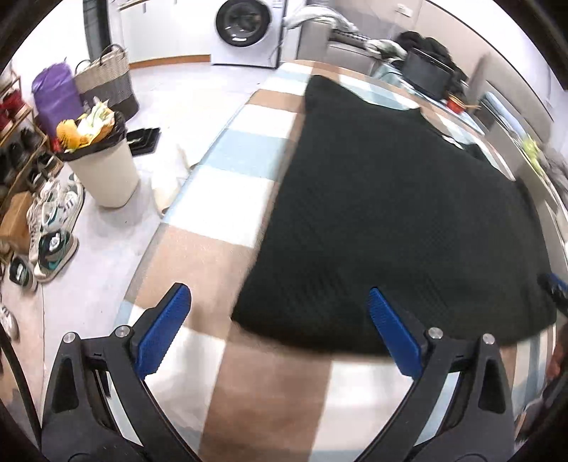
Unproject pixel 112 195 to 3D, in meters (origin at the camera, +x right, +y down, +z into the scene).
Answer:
(-0.642, -0.112, 0.673)

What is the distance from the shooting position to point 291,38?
124.9 cm

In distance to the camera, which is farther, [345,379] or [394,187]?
[394,187]

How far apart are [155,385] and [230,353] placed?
0.192 feet

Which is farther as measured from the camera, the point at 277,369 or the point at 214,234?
the point at 214,234

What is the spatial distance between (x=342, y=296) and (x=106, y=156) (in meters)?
0.79

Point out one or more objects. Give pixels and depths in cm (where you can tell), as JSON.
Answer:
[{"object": "garment", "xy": [391, 220], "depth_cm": 17.0}, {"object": "full bin", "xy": [101, 167], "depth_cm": 55.3}, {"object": "basket", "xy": [107, 82]}]

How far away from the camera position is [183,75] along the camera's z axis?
4.657ft

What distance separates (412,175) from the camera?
208 millimetres

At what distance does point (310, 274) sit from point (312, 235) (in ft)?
0.10

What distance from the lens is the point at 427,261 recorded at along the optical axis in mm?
153

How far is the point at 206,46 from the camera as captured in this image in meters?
1.43

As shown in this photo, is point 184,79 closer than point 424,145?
No

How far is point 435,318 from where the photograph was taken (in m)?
0.13

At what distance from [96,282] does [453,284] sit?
0.92 m

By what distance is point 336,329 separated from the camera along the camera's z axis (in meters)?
0.12

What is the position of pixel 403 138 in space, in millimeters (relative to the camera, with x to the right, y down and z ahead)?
(175, -119, 248)

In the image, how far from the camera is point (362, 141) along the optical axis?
22.2 cm
